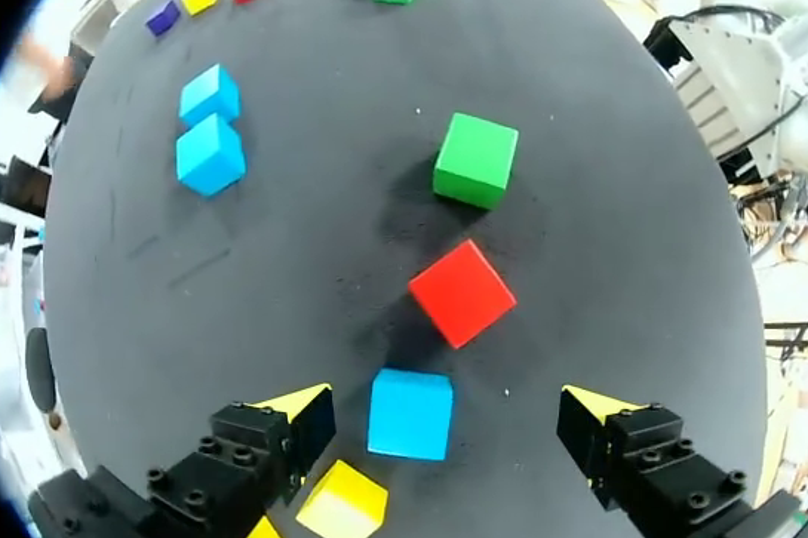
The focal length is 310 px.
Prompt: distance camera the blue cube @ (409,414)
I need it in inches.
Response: about 4.2 in

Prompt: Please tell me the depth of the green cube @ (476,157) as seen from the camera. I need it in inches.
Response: about 4.7 in

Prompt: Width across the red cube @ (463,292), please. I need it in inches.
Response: about 1.2 in

